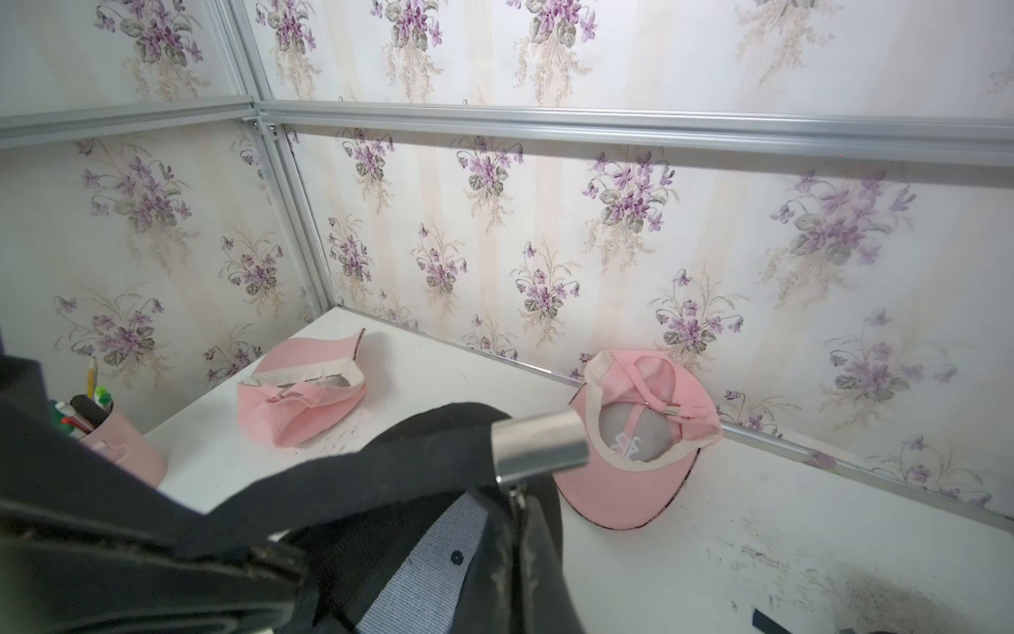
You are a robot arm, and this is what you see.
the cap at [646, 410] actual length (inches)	10.3
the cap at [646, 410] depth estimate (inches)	21.3
